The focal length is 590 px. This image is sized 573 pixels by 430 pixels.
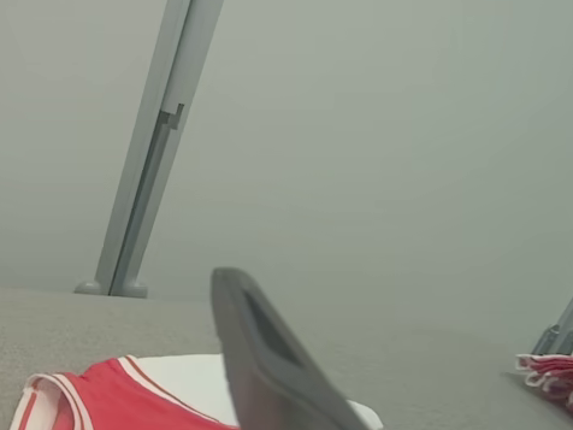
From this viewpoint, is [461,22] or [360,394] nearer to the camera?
[360,394]

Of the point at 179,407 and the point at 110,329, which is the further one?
the point at 110,329

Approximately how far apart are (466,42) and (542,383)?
52.4 centimetres

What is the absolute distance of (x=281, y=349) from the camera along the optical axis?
8.9cm

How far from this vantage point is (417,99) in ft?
3.089

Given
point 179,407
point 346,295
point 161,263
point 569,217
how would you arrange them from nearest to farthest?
point 179,407, point 161,263, point 346,295, point 569,217

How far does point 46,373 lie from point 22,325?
7.8cm

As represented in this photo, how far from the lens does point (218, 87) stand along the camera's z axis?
773 mm

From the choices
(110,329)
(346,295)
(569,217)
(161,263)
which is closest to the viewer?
(110,329)

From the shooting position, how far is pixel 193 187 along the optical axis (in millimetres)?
810

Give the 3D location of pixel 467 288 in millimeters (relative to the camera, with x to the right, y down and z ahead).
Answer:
(305, 131, 1168)

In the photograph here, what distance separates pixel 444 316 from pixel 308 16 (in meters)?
0.619

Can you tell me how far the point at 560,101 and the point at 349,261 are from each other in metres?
0.414

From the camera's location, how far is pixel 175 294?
0.861 m

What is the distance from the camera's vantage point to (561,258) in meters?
1.261

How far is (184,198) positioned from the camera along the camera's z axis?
81.0 centimetres

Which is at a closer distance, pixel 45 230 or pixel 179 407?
pixel 179 407

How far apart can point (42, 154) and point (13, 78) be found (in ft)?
0.314

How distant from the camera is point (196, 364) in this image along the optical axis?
402 mm

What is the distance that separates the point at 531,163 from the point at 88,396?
0.961m

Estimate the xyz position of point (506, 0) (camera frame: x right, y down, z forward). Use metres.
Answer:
(0.293, -0.297, 0.952)

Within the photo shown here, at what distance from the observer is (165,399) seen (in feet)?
1.103

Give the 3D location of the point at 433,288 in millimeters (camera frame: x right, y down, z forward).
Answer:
(241, 128, 1126)
